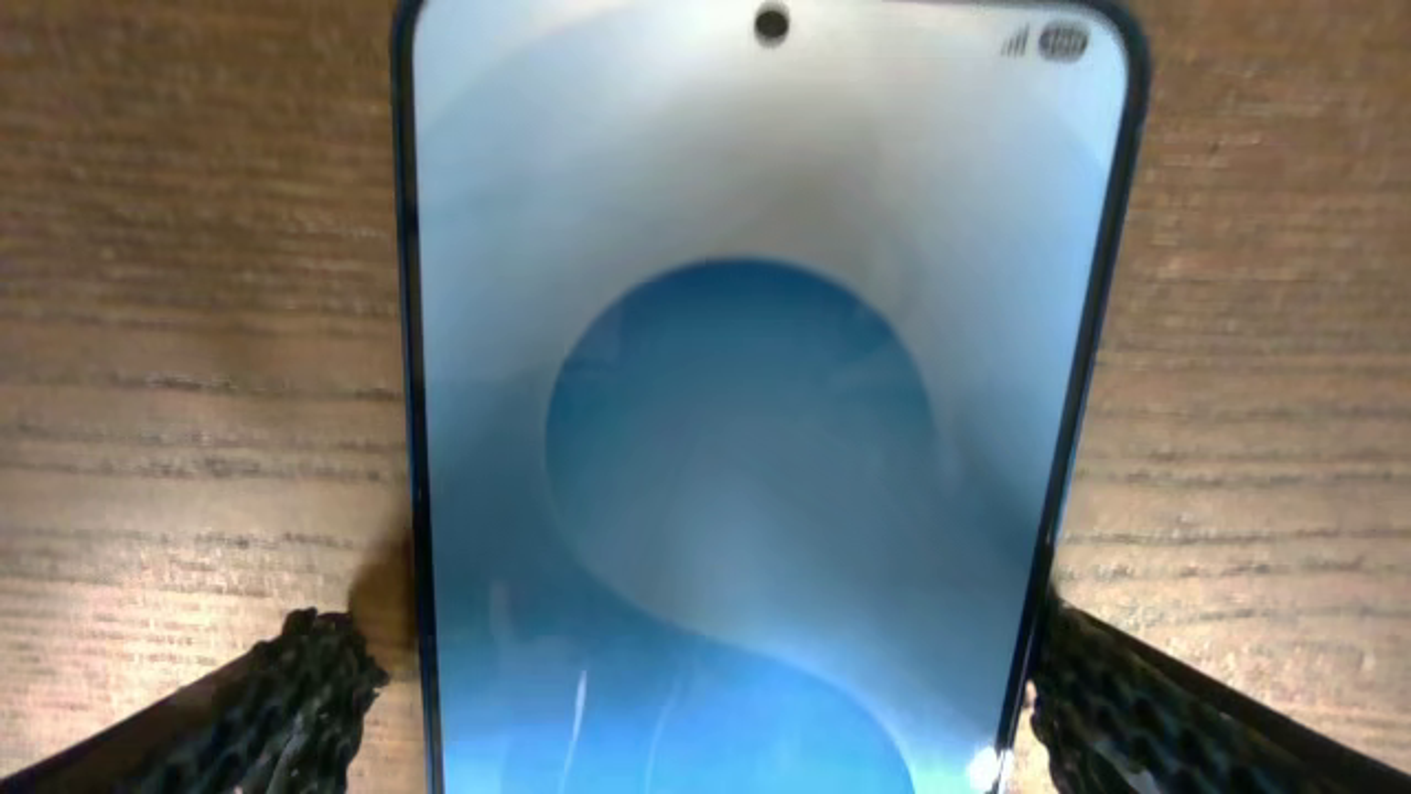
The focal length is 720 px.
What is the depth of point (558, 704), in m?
0.096
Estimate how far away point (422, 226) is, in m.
0.081
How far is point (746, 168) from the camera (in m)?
0.079
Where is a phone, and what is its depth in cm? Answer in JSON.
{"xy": [761, 208], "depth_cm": 8.0}
